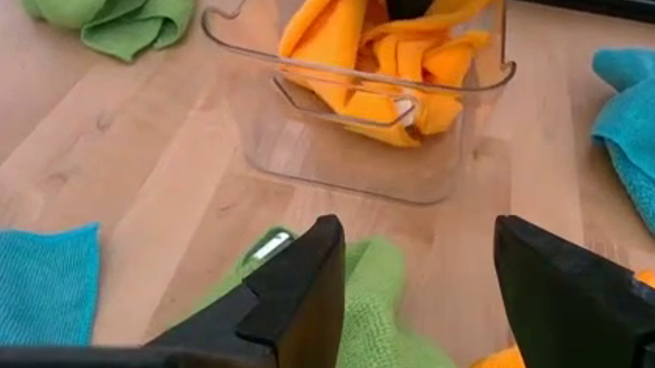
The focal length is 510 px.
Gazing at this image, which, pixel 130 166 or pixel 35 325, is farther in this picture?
pixel 130 166

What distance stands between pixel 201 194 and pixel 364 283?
0.145 metres

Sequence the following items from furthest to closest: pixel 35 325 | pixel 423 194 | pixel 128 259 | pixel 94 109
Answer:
pixel 94 109 > pixel 423 194 > pixel 128 259 > pixel 35 325

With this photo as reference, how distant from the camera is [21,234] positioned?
0.988 feet

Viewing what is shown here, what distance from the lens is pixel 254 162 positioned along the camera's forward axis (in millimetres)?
350

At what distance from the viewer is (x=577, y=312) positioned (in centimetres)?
7.0

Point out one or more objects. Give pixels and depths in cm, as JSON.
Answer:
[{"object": "orange cloth", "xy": [390, 46], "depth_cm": 35.9}]

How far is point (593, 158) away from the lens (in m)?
0.355

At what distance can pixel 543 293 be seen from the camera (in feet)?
0.264

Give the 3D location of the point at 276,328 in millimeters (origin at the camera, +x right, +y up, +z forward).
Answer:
(-6, -18, 63)

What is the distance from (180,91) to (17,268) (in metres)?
0.169

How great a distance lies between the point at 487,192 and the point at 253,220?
0.155 m

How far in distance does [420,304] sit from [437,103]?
0.124 m

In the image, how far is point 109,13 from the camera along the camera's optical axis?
0.422 metres

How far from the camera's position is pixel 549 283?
0.254ft

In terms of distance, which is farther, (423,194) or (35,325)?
(423,194)

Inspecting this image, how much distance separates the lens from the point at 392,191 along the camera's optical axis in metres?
0.334

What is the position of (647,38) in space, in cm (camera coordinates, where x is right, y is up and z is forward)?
(31.2, 14.2, 45.8)
